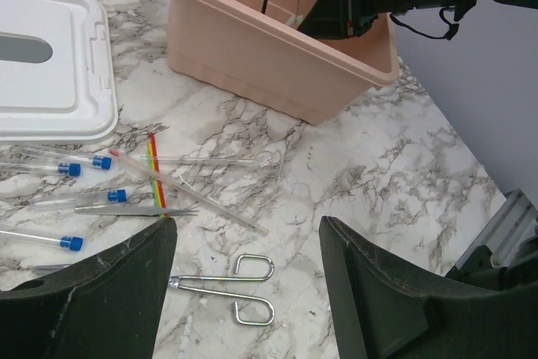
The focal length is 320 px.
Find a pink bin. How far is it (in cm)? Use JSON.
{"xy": [302, 75], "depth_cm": 40.4}
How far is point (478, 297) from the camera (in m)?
0.04
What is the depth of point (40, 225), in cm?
30.3
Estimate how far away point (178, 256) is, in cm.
34.4
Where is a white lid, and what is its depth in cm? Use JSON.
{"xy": [19, 99], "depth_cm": 32.6}
